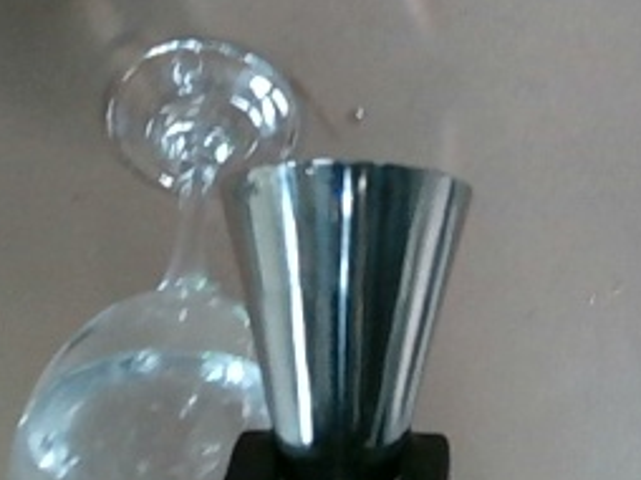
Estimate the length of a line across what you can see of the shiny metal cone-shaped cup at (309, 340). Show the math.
True size ≈ 4.4 cm
Endpoints: (281, 451), (355, 162)
Size in the image = sqrt((355 - 281)^2 + (451 - 162)^2) = 298 px
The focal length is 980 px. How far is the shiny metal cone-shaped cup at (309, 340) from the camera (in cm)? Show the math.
Depth = focal length * true size / size in the image = 980 * 4.4 / 298 = 14.5 cm
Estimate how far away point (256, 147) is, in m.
0.364
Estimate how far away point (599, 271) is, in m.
0.432
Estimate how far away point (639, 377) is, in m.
0.487
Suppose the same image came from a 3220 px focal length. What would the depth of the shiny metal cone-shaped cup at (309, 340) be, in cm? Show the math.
Depth = focal length * true size / size in the image = 3220 * 4.4 / 298 = 47.5 cm
